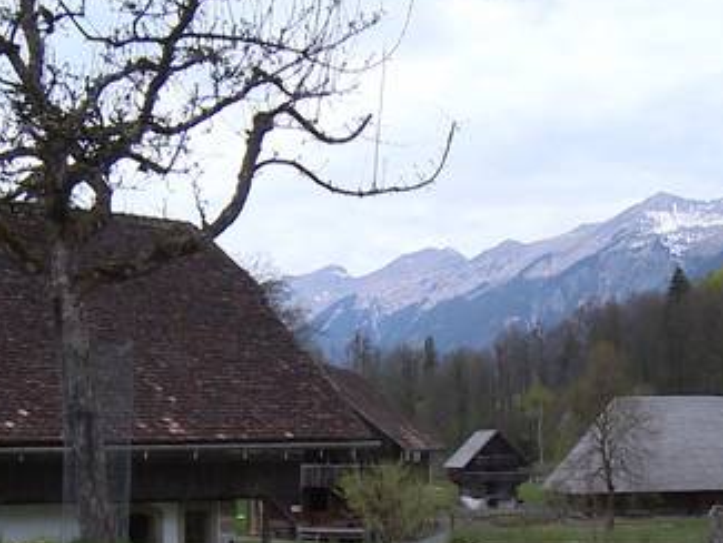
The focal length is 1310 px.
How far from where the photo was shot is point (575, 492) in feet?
227

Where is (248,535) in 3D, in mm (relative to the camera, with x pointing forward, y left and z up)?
(58723, 5135, -11923)

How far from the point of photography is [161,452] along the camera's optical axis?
2520cm

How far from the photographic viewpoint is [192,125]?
16802 millimetres

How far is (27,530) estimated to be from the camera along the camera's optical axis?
24.2m

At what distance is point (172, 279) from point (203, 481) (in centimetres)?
592

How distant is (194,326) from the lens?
2866cm

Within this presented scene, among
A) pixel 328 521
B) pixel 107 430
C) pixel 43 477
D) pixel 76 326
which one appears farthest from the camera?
pixel 328 521

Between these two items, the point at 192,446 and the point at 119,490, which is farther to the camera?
the point at 192,446

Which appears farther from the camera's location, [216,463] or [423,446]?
[423,446]

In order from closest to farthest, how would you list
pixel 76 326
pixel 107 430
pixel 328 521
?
pixel 76 326 < pixel 107 430 < pixel 328 521

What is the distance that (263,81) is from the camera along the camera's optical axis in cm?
1695

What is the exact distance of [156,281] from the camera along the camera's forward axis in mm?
29636

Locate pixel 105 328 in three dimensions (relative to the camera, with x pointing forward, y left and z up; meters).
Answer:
(27.43, 5.39, -1.20)

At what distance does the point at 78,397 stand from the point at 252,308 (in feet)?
44.1

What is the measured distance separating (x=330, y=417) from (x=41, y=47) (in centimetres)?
1267

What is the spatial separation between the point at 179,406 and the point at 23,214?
824 centimetres

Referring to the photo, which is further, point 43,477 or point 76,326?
point 43,477

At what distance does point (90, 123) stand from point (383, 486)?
94.1 ft

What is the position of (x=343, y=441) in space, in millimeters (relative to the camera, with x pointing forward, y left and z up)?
(26697, 367, -3486)

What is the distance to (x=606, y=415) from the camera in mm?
67128

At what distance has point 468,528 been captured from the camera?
63.7m

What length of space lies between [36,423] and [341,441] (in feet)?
20.6
